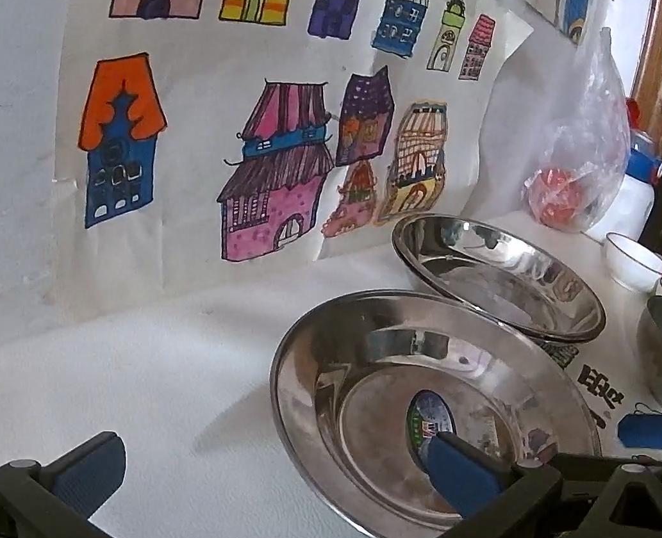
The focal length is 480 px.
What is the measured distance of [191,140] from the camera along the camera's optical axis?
22.4 centimetres

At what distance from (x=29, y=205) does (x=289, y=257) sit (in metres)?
0.173

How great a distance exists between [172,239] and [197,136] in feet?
0.187

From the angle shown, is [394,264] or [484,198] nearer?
[394,264]

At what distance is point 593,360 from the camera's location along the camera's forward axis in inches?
12.04

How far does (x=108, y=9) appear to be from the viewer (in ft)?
0.529

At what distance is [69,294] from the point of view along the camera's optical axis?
0.210 meters

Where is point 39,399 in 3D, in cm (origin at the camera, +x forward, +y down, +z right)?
(16.9, 5.3, -12.2)

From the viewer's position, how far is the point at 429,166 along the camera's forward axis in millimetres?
385

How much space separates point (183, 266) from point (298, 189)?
86 mm

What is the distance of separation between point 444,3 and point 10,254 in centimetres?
32.2

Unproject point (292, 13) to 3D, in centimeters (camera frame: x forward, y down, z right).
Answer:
(22.7, -13.5, -1.6)

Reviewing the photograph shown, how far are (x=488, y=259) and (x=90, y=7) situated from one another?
0.322m

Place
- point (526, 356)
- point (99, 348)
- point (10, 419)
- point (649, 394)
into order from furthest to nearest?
point (649, 394), point (526, 356), point (99, 348), point (10, 419)

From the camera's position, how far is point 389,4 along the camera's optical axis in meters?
0.266

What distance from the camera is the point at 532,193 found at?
544mm

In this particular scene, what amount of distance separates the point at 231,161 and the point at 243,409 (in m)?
0.129

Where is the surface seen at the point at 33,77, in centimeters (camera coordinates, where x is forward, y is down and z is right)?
(15.3, -8.0, -11.5)

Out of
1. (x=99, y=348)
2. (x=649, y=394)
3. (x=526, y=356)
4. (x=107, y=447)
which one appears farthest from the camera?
(x=649, y=394)

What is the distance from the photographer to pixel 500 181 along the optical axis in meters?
0.511

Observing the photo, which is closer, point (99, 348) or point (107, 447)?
point (107, 447)

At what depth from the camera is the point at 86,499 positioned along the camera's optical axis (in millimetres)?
94
